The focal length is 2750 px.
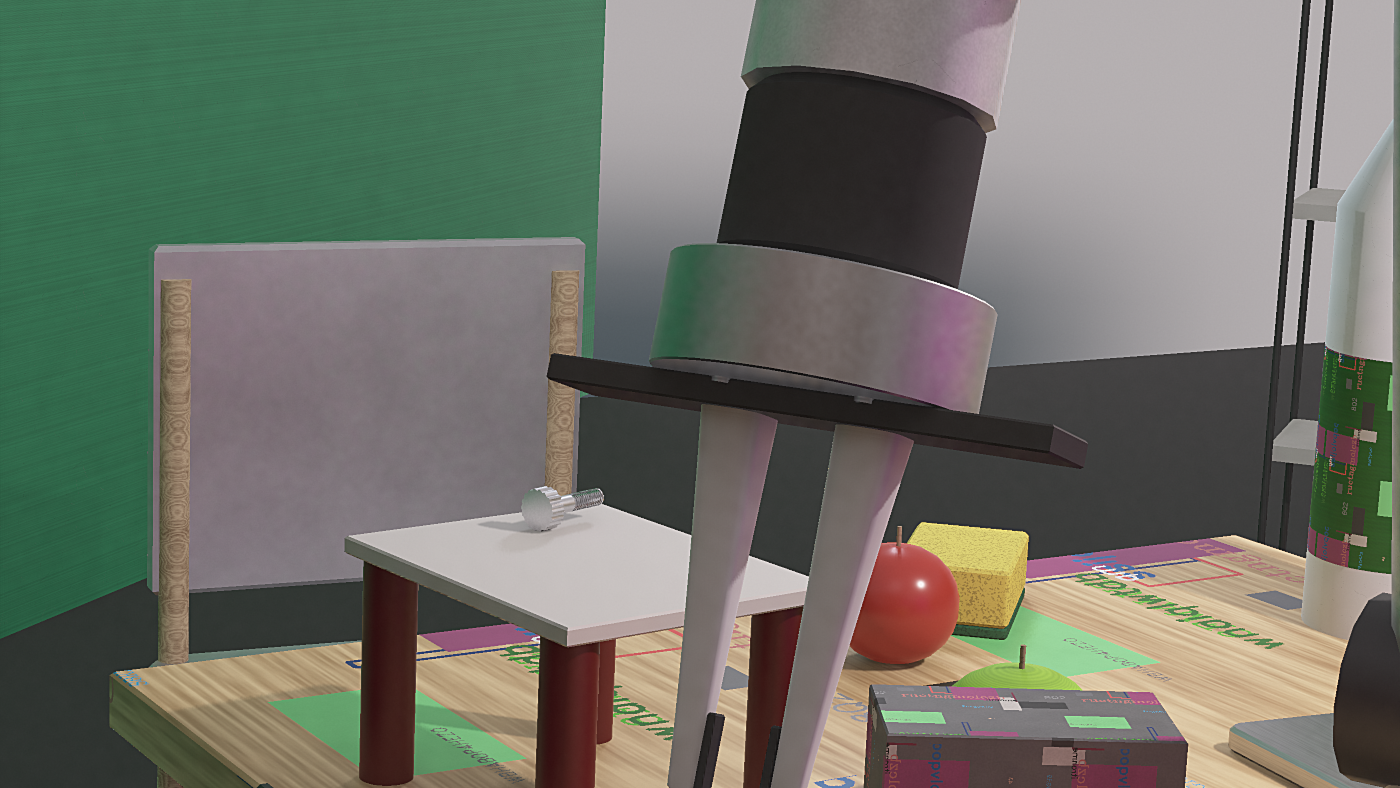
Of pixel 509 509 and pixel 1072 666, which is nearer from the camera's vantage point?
pixel 1072 666

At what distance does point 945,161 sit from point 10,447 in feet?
12.338

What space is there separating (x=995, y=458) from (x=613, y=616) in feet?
15.627

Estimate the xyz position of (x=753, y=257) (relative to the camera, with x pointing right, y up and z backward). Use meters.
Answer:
(0.011, 0.028, -0.564)

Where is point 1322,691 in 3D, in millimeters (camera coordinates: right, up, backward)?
(316, -151, -1398)

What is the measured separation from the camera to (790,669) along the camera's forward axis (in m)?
1.149

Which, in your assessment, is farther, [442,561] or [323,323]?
[323,323]

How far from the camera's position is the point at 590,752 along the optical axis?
1090 millimetres

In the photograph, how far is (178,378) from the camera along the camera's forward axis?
2.508 meters

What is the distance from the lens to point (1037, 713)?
1.088 meters

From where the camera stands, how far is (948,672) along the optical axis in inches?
55.20

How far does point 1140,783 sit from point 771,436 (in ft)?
1.673

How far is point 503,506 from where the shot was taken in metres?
2.679

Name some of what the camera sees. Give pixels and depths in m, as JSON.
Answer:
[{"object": "bolt", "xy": [553, 506], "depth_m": 1.207}]

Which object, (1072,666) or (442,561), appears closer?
(442,561)

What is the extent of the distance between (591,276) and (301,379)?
3.682 m

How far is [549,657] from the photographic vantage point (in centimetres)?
108.0

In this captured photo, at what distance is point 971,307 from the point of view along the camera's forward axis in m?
0.573
